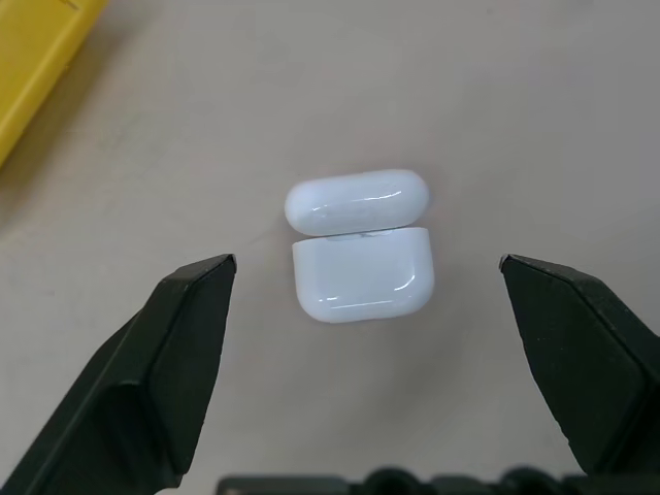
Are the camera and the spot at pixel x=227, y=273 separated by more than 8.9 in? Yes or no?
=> No.
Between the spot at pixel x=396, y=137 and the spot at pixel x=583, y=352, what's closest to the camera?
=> It looks like the spot at pixel x=583, y=352 is nearer.
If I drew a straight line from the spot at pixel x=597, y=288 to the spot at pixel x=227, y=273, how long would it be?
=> Roughly 3.0 in in a straight line.
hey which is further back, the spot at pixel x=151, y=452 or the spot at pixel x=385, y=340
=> the spot at pixel x=385, y=340
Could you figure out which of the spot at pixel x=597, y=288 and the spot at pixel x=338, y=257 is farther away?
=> I think the spot at pixel x=338, y=257.
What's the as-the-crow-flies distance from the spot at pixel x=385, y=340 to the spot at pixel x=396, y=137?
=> approx 3.1 in
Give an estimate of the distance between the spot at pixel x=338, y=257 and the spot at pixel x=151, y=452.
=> Best guess: 3.6 in.
